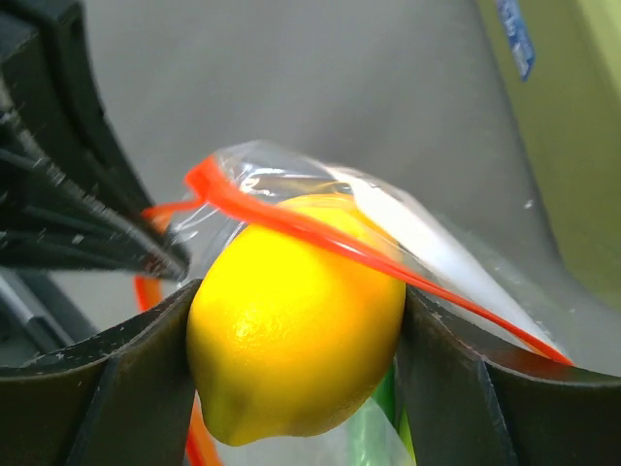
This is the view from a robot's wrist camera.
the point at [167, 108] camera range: 37 cm.
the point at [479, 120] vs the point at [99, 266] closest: The point at [99, 266].
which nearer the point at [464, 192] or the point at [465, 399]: The point at [465, 399].
